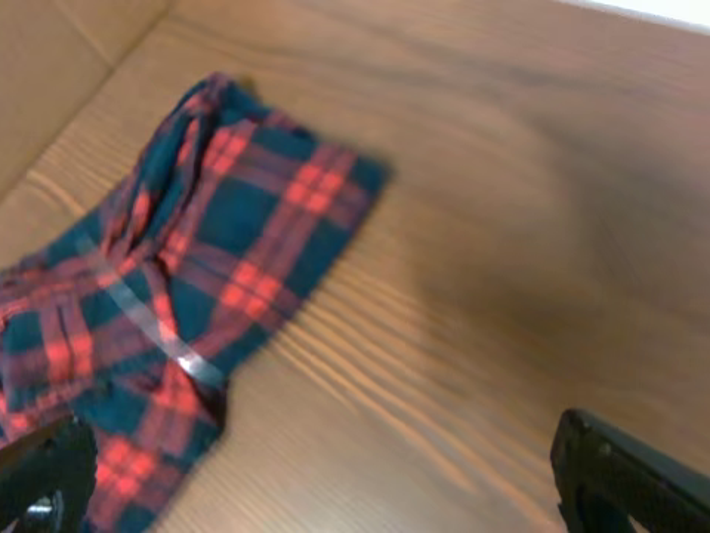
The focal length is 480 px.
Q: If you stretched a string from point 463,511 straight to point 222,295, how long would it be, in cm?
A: around 18.3 centimetres
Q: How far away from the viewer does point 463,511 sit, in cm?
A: around 26.2 centimetres
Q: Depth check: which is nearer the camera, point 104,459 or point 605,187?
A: point 104,459
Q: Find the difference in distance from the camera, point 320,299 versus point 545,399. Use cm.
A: around 4.6 centimetres
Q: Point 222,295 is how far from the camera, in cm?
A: around 29.1 centimetres
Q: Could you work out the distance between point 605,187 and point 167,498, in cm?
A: around 33.7 centimetres
